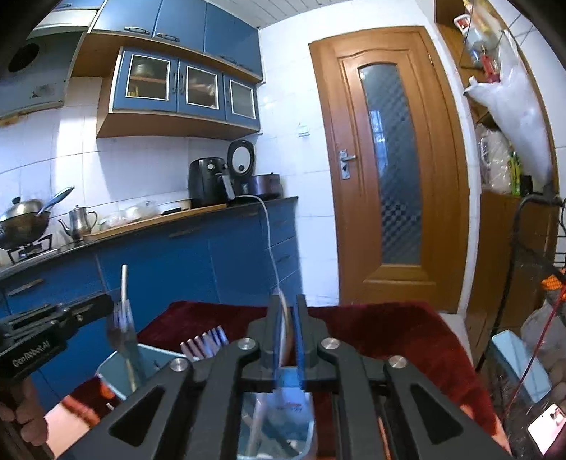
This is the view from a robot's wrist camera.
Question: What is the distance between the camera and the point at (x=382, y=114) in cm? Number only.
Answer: 108.9

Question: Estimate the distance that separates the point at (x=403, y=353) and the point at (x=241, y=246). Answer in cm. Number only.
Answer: 92.2

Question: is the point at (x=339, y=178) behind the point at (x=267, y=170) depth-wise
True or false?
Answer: false

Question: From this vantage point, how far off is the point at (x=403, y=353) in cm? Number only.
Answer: 24.0

